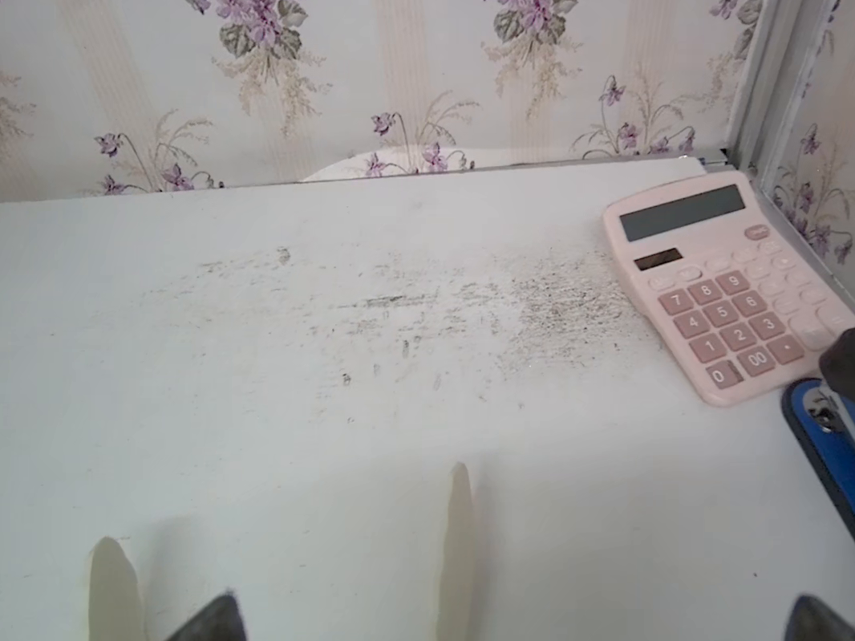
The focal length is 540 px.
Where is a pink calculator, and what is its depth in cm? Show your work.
Location: (742, 308)
Edges: (648, 190), (796, 378)
Size in pixels = sqrt((796 - 648)**2 + (378 - 190)**2) = 239 px
Real size ~ 15.0 cm
Depth = focal length * real size / size in pixels = 540 * 15.0 / 239 = 33.9 cm
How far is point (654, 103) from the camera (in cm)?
52.3
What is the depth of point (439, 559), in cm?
25.0
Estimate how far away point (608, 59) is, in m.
0.494
